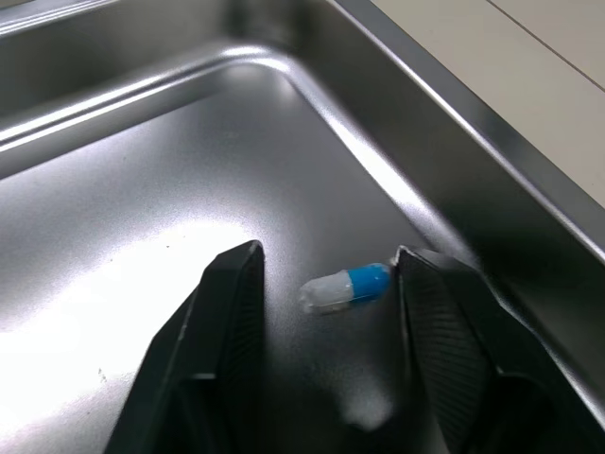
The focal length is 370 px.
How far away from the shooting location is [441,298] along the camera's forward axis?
0.075 m

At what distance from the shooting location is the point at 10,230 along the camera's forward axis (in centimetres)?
10.6

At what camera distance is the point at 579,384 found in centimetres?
8.9

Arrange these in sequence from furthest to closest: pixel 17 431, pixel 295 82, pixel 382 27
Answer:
pixel 295 82 > pixel 382 27 > pixel 17 431

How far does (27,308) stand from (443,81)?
128 millimetres

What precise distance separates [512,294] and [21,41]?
15.6 cm

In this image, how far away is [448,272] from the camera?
0.256 ft

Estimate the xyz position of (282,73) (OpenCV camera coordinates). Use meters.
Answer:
(-0.008, -0.058, 0.137)

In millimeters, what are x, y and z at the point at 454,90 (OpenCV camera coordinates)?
(41, -38, 101)

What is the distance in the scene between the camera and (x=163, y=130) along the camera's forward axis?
0.125m

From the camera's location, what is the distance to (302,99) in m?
0.133

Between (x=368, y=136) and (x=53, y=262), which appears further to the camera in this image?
(x=368, y=136)

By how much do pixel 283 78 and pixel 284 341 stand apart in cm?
9.4

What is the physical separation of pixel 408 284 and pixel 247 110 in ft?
0.265

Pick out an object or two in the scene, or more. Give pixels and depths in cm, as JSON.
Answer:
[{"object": "blue-white capsule", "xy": [345, 287], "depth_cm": 9.9}]

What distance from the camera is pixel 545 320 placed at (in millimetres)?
93

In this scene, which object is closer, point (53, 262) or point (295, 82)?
point (53, 262)

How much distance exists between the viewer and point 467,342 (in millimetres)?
63
